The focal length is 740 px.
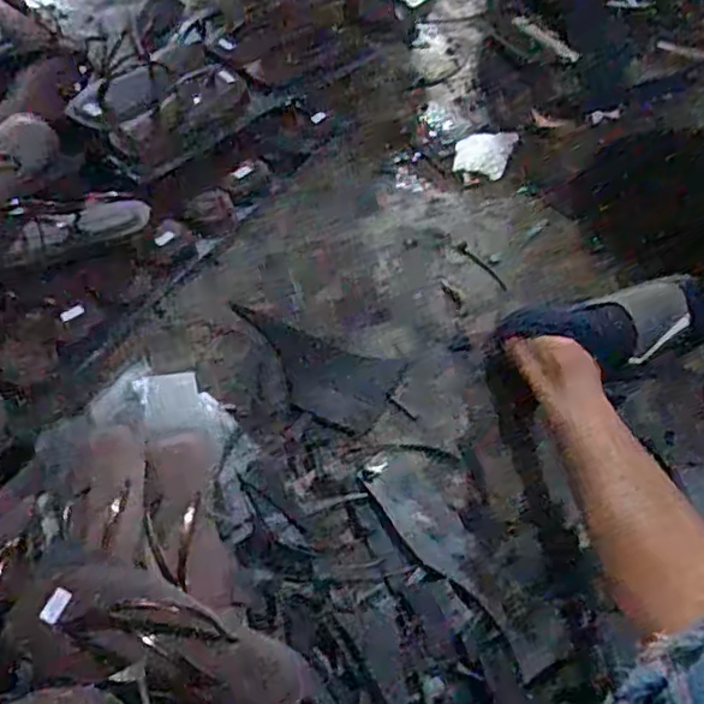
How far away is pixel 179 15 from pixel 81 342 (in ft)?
2.08

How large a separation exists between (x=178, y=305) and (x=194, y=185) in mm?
185

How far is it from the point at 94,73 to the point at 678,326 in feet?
2.72

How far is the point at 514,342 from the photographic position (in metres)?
0.81

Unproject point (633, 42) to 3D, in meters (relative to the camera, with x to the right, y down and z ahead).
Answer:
(0.433, -0.476, 1.137)

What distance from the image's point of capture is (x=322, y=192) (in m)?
1.00

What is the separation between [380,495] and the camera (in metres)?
0.76

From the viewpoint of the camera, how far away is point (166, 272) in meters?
0.91

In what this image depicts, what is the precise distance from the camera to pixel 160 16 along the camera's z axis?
3.839 feet

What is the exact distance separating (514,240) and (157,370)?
47.8 centimetres

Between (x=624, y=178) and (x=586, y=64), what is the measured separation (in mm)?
282

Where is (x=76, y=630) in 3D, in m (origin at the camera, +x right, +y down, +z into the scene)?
(-0.219, 0.221, 0.587)

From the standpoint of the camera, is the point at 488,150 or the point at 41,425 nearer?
the point at 41,425

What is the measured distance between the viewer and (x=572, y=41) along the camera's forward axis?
3.913ft

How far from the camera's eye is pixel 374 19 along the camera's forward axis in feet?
4.08

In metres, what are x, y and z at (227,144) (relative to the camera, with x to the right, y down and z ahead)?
(-0.170, -0.283, 1.011)

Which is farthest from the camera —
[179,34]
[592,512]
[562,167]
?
[179,34]

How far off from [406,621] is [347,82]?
0.81 metres

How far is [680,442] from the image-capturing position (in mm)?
768

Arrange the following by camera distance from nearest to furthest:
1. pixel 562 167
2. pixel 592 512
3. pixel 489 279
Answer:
pixel 592 512 < pixel 489 279 < pixel 562 167

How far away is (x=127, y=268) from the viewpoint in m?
0.90

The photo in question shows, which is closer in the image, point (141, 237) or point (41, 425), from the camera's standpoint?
point (41, 425)
